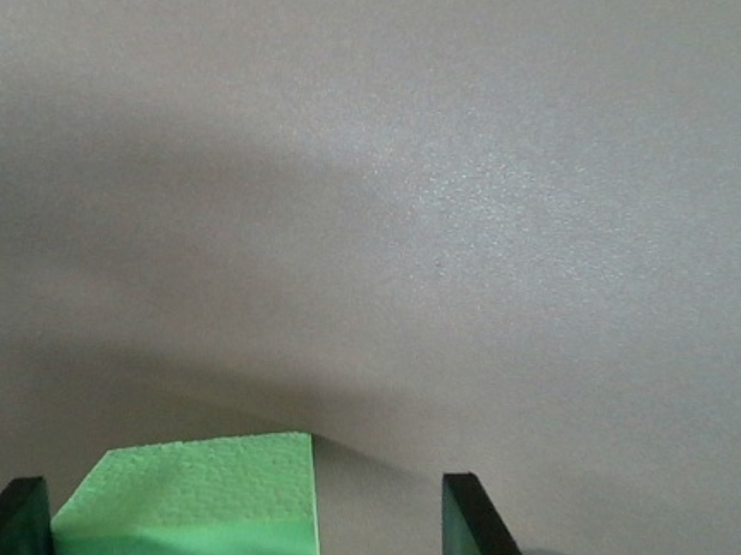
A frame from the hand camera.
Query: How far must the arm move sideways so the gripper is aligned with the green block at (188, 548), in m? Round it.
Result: Left 0.01 meters
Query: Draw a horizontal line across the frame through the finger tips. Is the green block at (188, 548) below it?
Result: Yes
